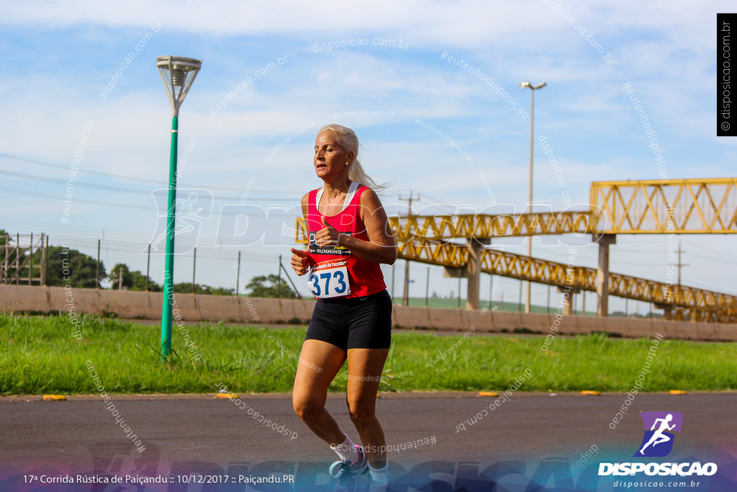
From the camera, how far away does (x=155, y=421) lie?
766cm

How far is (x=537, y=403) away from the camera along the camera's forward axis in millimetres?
10930

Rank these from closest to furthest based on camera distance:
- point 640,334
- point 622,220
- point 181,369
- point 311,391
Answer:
point 311,391 → point 181,369 → point 640,334 → point 622,220

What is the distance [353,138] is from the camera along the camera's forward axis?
486 centimetres

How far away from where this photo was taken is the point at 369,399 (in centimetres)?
468

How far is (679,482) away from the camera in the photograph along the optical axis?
560 cm

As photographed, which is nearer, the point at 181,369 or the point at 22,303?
the point at 181,369

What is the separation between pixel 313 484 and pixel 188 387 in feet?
17.5

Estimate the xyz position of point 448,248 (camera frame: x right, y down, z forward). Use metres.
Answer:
(4.94, 0.13, 49.94)

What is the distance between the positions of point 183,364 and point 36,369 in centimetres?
185

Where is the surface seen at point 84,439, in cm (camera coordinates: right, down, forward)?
(-233, 158, 664)

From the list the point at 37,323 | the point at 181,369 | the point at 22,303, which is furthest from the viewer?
the point at 22,303

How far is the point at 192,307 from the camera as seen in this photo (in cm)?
2112

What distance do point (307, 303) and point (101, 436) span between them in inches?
676

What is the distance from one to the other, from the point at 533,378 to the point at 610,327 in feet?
63.6

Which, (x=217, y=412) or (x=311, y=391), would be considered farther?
(x=217, y=412)

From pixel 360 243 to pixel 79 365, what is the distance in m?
6.81

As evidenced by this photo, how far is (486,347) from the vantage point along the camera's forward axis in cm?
1839

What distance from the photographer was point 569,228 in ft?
151

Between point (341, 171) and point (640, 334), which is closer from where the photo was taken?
point (341, 171)

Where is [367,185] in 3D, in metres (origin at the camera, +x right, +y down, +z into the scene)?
(-0.01, -0.37, 4.96)

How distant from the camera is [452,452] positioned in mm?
6711

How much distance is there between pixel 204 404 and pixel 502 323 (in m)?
20.6
